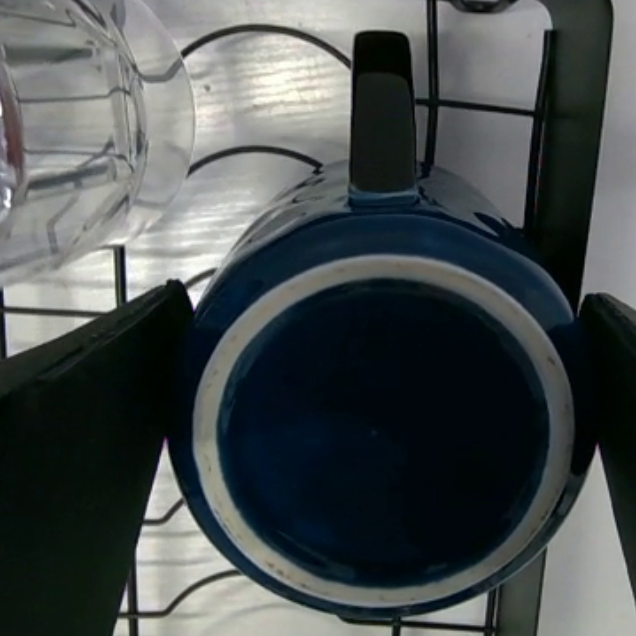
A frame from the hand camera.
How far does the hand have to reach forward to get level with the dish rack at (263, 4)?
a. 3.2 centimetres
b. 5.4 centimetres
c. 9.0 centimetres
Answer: c
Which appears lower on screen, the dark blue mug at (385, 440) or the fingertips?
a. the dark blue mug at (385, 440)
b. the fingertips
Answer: a
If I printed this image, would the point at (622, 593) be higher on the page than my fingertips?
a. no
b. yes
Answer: a
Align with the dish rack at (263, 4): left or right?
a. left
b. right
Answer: a
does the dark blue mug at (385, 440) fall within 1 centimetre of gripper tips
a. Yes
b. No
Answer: b
